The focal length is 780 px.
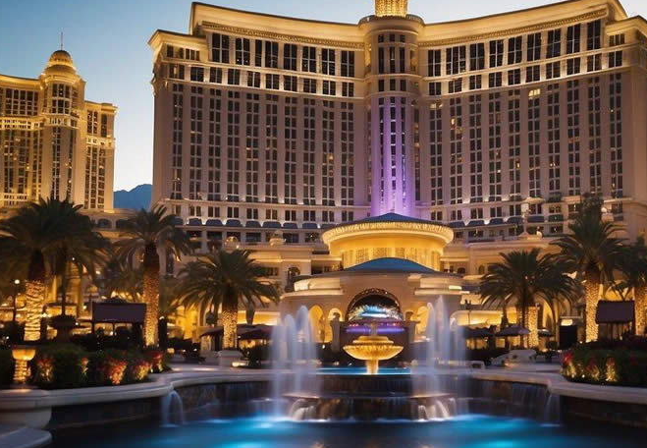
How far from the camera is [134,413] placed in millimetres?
25628

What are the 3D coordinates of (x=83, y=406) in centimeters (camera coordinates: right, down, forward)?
(-708, 541, 2339)

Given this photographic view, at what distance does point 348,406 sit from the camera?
85.0 ft

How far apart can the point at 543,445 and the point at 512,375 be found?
1122 centimetres

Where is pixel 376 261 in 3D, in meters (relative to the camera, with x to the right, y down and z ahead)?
(4.30, 3.07, 62.81)

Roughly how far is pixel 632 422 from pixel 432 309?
115 ft

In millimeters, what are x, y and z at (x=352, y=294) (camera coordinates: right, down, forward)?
(2241, 5325, 58744)

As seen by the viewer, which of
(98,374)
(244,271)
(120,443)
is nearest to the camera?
(120,443)

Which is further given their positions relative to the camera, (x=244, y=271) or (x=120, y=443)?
(x=244, y=271)

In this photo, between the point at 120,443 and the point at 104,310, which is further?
the point at 104,310

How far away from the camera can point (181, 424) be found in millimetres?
25417

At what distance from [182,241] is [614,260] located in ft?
86.3

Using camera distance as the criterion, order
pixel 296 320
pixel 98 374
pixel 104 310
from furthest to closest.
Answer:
pixel 296 320
pixel 104 310
pixel 98 374

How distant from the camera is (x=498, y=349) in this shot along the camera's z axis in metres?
49.7

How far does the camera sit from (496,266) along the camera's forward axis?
54.1m

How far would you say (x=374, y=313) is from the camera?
5624cm

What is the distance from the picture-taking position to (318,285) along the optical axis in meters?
61.7

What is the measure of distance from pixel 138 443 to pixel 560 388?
1370 centimetres

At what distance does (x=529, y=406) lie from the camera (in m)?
27.1

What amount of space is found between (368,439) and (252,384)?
12.1 meters

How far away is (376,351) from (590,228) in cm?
1678

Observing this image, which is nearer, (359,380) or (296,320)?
(359,380)

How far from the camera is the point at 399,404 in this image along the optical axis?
25.8m
